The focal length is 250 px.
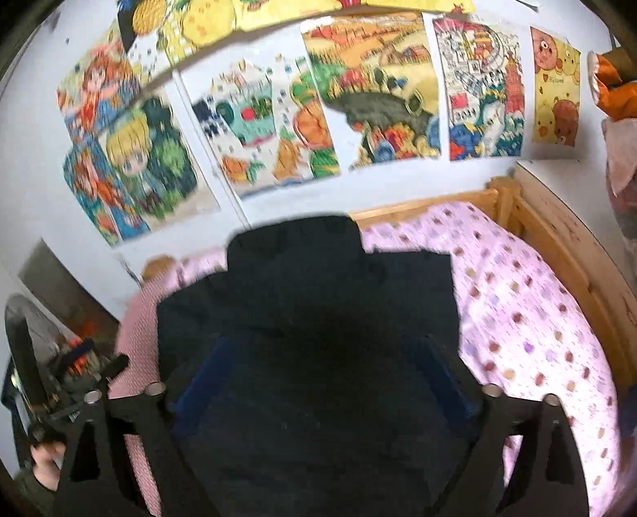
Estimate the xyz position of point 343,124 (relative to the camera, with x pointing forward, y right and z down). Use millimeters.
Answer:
(480, 53, -289)

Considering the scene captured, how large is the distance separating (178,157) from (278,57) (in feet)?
1.060

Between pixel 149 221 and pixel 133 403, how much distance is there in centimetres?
72.1

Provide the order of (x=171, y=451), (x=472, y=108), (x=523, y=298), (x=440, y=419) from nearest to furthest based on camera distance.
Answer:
(x=171, y=451), (x=440, y=419), (x=523, y=298), (x=472, y=108)

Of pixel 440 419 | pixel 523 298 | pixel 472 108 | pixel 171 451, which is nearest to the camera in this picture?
pixel 171 451

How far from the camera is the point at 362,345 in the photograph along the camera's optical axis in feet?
1.067

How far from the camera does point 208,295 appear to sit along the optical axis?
1.337 feet

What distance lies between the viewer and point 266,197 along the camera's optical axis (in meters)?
0.600

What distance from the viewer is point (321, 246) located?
16.54 inches

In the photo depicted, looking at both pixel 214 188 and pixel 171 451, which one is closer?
pixel 171 451

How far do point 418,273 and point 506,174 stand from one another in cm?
49.0

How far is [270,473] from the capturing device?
23.3 cm

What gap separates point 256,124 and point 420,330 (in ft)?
1.646

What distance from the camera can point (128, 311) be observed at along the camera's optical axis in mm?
447

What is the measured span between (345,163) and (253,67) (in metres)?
0.303

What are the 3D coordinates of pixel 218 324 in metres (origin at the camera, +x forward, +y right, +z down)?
(0.385, -0.166, 0.109)

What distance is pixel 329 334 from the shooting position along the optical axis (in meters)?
0.345

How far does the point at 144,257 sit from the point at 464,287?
908mm

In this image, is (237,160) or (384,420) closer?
(384,420)

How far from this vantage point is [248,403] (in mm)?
283

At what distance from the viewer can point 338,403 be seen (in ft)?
0.893

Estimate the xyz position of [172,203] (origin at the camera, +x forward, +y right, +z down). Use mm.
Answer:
(582, -393, -151)
